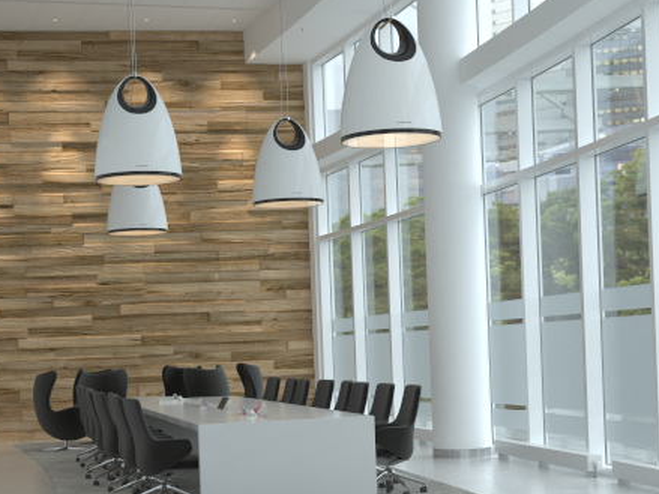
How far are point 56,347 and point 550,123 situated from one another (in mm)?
10299

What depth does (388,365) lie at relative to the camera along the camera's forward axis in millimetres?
19948

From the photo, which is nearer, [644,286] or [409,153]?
[644,286]

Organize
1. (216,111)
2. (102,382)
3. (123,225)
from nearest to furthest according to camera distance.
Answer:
(102,382) < (123,225) < (216,111)

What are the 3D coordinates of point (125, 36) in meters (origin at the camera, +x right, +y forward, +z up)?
(-3.39, 22.28, 3.46)

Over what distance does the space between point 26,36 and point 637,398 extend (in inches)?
521

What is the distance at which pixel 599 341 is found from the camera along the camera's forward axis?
13249 millimetres

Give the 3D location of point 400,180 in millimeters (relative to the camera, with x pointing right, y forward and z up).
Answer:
(1009, 19420, 938)

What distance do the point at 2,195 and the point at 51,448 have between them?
486 cm

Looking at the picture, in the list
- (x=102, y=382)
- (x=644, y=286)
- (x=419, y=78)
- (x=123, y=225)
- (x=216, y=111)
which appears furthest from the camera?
(x=216, y=111)

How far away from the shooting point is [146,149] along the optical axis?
13.1 m

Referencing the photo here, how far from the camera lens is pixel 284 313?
22490 millimetres

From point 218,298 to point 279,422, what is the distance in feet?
37.5

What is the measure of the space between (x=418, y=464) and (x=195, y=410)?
273cm

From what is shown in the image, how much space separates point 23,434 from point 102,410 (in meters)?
8.73

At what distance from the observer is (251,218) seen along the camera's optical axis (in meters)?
22.5

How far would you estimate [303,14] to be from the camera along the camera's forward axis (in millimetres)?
19681

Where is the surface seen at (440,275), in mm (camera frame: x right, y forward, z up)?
(1277, 15475, -338)

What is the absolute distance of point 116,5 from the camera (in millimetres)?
20669

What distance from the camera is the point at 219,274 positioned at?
2233 centimetres

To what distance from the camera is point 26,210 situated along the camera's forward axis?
21.7 m

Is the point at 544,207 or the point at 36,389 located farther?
the point at 36,389
